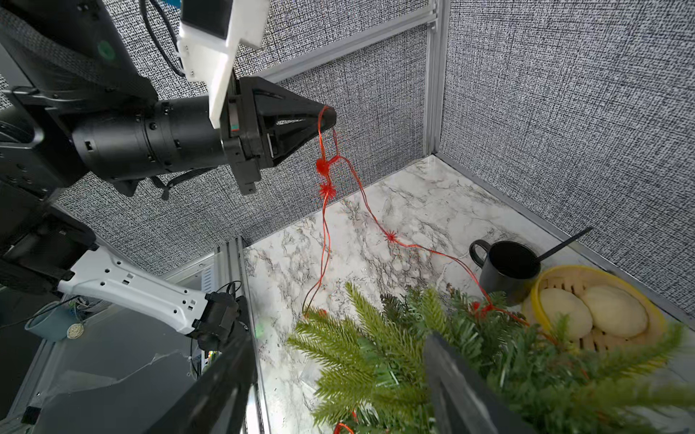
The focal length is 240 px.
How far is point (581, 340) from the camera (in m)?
0.404
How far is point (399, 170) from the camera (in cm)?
87.1
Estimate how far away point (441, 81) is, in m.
0.747
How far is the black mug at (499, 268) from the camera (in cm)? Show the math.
Real span: about 10.7 cm
Edge pixels: (486, 291), (515, 242)
Span in the image = sqrt((515 - 486)^2 + (291 - 242)^2) = 57 px
Distance from the camera = focal length * real span / span in the image = 240 * 10.7 / 57 = 45.1 cm
